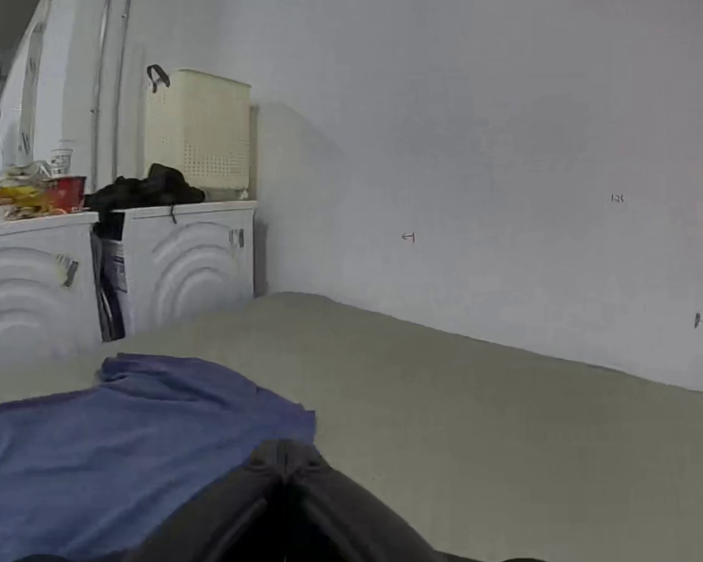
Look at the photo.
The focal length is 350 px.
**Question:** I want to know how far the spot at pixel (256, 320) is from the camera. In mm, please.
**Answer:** 1006 millimeters

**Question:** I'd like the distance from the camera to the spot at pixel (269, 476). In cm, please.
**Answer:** 8.1 centimeters

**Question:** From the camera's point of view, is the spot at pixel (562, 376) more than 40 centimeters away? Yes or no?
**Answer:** yes

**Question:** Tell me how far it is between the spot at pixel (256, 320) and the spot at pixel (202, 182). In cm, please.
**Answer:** 55.9 centimeters

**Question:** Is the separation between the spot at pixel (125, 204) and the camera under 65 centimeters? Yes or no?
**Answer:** no

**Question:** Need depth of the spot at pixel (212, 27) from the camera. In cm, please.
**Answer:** 145.1 centimeters

